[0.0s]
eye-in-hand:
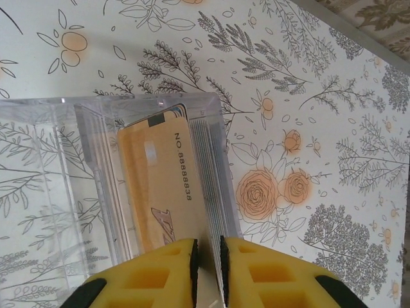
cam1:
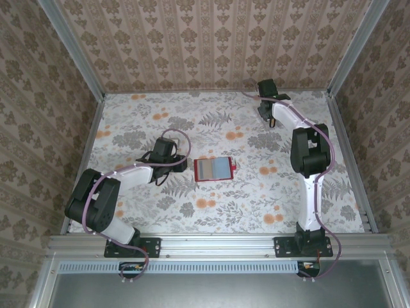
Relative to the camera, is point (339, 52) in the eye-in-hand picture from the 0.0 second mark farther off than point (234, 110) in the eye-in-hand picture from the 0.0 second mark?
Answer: Yes.
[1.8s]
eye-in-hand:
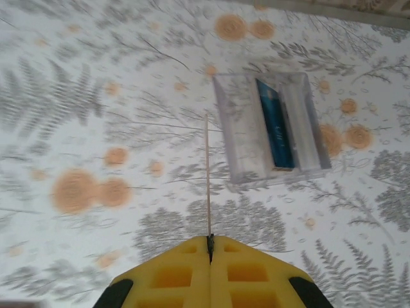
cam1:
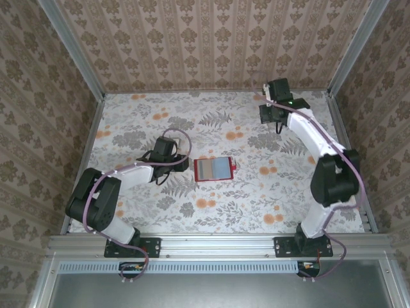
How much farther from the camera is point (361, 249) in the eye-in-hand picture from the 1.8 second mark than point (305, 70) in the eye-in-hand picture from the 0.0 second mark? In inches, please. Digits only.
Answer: 1.6
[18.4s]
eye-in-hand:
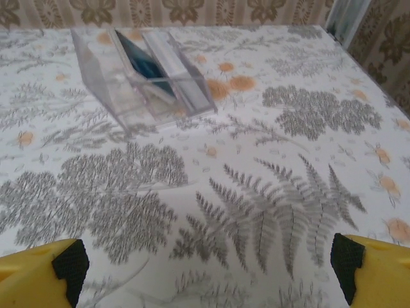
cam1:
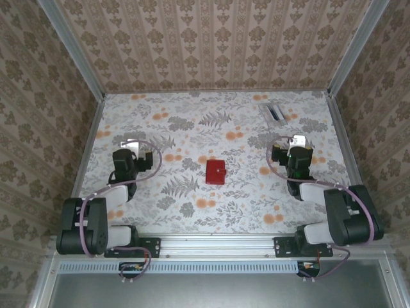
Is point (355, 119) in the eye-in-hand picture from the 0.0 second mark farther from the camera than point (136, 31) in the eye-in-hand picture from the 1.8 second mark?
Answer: No.
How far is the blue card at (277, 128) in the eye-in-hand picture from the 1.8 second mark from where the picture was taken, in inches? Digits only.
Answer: 9.1
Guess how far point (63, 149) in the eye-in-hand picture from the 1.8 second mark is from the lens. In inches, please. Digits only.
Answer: 10.8
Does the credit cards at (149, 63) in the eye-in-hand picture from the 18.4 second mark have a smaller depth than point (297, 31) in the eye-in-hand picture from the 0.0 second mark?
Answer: No.
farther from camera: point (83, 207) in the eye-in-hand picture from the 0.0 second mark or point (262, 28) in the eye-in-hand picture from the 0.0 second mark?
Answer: point (262, 28) in the eye-in-hand picture from the 0.0 second mark
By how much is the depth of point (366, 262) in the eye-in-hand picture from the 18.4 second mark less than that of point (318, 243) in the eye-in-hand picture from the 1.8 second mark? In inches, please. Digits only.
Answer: 7.3
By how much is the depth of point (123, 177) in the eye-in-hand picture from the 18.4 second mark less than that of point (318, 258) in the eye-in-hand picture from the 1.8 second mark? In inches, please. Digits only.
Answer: 1.9
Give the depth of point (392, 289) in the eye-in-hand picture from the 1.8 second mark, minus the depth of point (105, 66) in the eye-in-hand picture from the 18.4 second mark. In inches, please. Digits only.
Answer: -2.4
